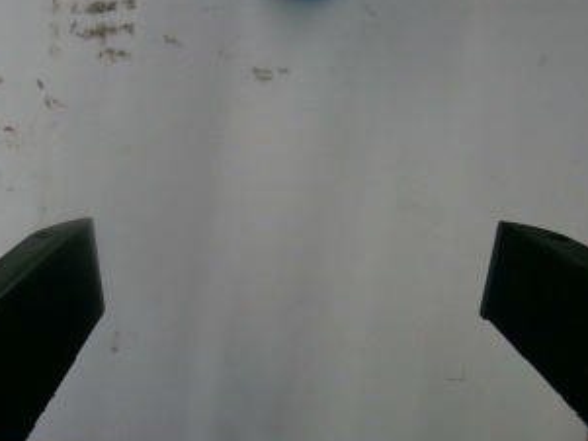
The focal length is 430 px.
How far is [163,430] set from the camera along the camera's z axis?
195 mm

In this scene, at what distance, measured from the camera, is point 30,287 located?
6.9cm

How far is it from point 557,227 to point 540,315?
0.450 ft

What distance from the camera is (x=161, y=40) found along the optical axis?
0.187 metres

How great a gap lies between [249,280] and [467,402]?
11.6cm

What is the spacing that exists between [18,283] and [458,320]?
7.27 inches

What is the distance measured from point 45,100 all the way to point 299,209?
128mm

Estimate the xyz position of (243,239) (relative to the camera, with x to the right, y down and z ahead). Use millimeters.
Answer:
(-24, 9, 193)

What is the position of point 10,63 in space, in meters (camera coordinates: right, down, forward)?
(-0.131, -0.073, 0.183)

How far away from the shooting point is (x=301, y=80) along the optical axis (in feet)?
0.629

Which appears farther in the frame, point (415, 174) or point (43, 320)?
point (415, 174)

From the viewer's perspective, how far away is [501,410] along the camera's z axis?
0.205 meters

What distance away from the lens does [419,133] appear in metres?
0.196

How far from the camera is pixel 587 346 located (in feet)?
0.250

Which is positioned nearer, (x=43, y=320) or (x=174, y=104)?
(x=43, y=320)

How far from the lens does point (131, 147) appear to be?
0.618ft

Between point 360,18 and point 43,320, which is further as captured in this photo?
point 360,18

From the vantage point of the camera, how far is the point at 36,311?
0.230 ft

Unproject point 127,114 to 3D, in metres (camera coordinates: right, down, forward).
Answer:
(-0.076, -0.049, 0.188)

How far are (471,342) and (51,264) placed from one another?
18.5cm

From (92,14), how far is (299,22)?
0.094 metres
